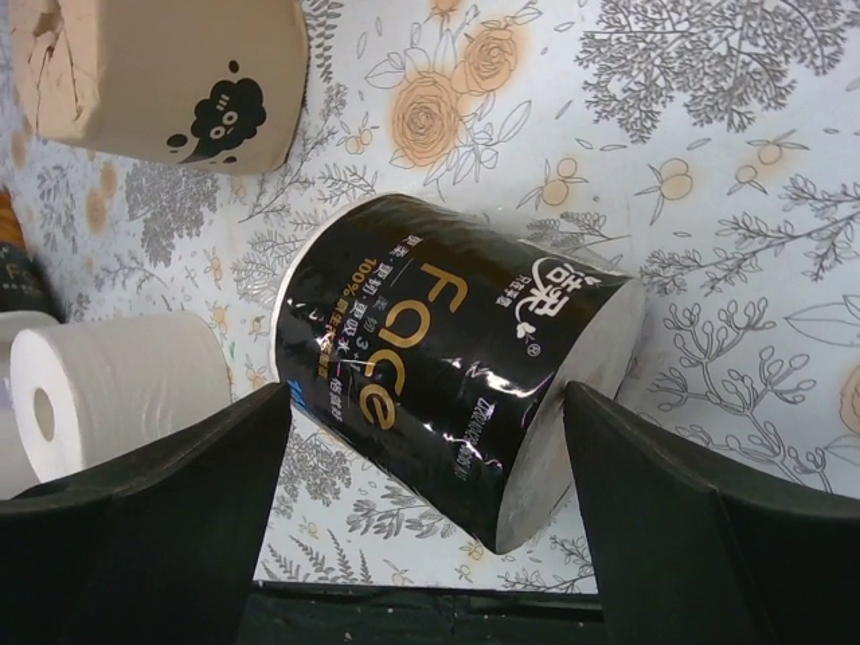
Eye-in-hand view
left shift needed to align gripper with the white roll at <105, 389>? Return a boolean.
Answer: true
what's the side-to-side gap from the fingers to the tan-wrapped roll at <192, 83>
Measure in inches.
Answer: 4.3 in left.
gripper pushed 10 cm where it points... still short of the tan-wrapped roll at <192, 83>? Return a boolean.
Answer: true
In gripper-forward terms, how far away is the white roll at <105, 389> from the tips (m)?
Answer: About 0.091 m.
